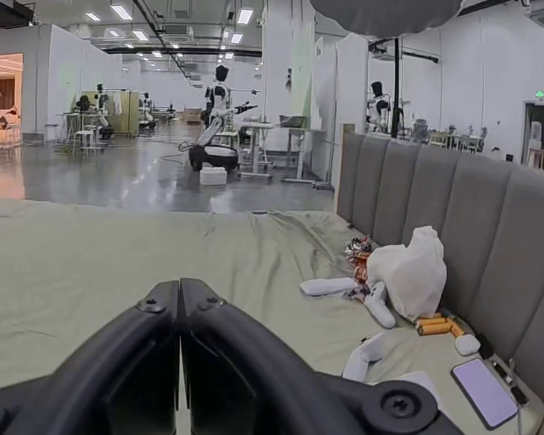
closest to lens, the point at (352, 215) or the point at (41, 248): The point at (41, 248)
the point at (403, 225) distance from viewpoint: 88.4 cm
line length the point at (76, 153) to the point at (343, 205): 528.7 cm
